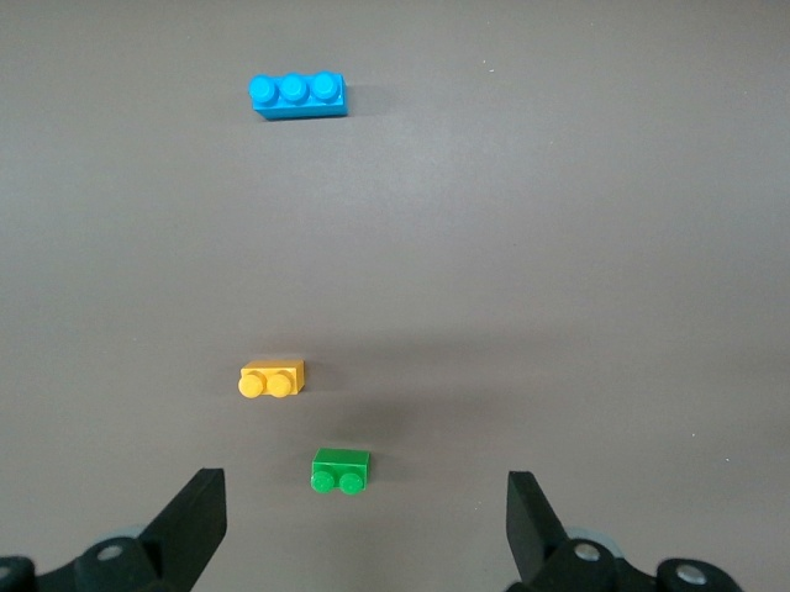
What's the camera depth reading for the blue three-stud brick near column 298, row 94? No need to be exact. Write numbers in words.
forty-eight centimetres
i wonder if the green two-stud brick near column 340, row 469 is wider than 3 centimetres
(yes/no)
yes
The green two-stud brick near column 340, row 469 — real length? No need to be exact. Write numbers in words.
seven centimetres
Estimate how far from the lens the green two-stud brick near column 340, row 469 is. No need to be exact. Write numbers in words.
fifty-four centimetres
